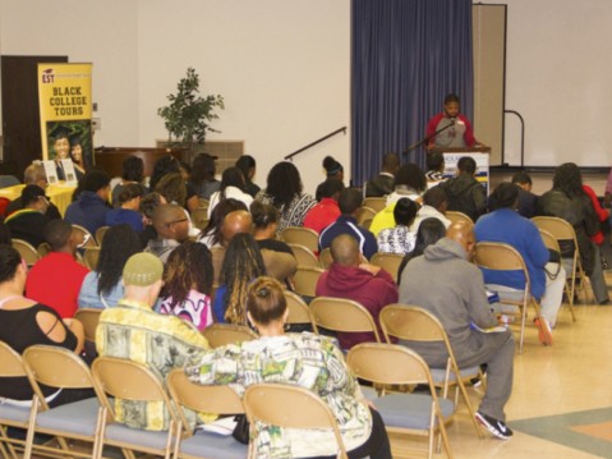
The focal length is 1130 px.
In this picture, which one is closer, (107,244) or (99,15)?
(107,244)

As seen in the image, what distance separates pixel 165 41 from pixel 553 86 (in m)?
5.76

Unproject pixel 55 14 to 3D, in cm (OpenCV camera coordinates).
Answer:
(-367, -314, 1638)

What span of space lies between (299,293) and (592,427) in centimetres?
190

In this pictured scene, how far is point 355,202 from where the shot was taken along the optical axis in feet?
25.4

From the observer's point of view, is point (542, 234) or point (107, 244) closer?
point (107, 244)

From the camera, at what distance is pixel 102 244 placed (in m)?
5.86

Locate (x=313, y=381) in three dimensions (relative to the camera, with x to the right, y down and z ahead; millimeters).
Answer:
(29, 582, 4329)

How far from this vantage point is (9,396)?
5.25 m

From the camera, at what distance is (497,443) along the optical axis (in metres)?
6.18

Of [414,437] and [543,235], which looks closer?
[414,437]

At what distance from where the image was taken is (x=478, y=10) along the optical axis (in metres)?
16.1

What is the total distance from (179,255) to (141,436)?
42.6 inches

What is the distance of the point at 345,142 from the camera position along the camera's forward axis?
16.1m

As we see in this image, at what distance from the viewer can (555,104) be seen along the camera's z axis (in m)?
16.7

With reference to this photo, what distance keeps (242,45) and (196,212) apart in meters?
6.91

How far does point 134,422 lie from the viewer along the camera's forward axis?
4.90 meters

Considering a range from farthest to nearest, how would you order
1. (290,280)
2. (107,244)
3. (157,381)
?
(290,280) > (107,244) > (157,381)

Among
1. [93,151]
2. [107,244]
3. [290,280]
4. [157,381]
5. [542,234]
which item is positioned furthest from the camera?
[93,151]

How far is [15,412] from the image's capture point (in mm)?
5195

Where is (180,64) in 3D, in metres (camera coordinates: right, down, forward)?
(-1.83, -2.41, 16.38)

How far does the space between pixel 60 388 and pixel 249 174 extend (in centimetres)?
559

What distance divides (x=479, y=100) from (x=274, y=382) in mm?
12549
